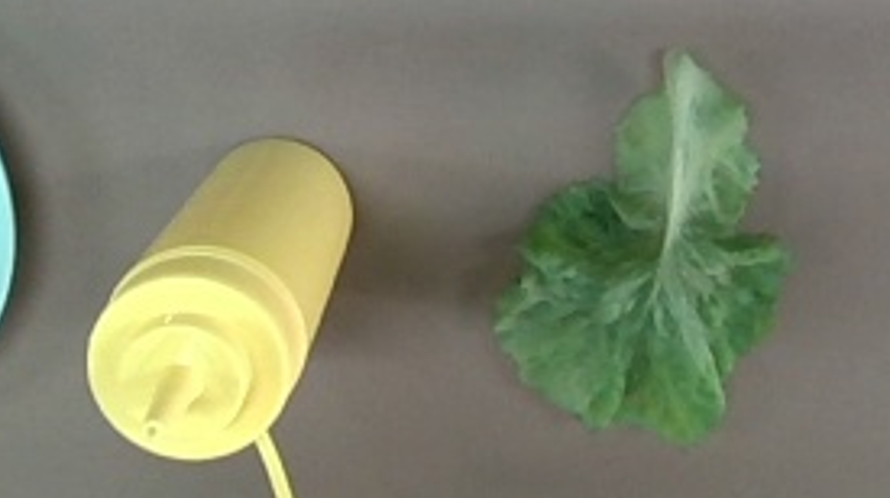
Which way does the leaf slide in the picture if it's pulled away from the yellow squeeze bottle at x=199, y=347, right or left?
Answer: right
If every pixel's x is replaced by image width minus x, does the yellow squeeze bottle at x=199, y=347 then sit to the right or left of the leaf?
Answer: right
